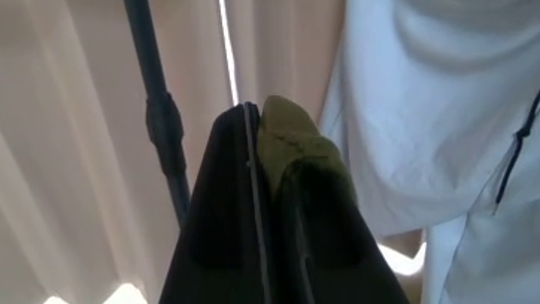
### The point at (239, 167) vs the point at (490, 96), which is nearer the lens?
the point at (239, 167)

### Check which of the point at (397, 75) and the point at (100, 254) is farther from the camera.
the point at (100, 254)

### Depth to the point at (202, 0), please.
27.3 inches

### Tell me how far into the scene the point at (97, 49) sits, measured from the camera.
27.7 inches

